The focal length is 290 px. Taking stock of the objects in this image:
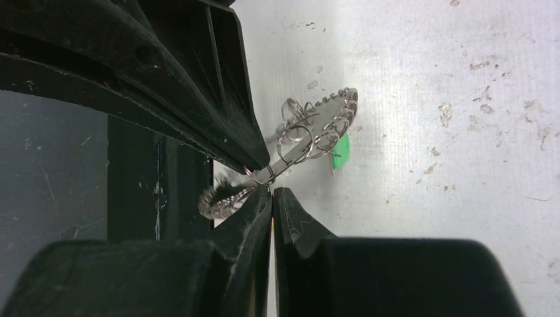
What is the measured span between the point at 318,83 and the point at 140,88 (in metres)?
0.21

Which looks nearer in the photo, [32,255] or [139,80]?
[139,80]

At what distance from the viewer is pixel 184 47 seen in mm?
121

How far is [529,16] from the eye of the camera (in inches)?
9.46

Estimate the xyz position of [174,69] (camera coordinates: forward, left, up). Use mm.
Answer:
(98, 36, 31)

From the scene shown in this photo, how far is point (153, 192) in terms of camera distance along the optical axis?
32.1 cm

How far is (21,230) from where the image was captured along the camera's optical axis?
0.37m

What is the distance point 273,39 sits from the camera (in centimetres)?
29.6

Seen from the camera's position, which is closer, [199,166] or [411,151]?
[411,151]

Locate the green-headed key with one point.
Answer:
(340, 150)

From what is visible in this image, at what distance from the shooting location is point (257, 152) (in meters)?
0.14

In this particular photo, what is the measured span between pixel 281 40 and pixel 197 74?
194 mm

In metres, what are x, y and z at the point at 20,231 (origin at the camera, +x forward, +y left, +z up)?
(0.370, 0.336, -0.096)

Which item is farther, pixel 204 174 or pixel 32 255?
pixel 32 255

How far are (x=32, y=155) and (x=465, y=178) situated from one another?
501mm

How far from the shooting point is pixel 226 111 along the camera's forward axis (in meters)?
0.13

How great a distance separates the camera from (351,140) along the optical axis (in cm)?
27.2

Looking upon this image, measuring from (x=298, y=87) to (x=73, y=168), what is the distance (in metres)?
0.29
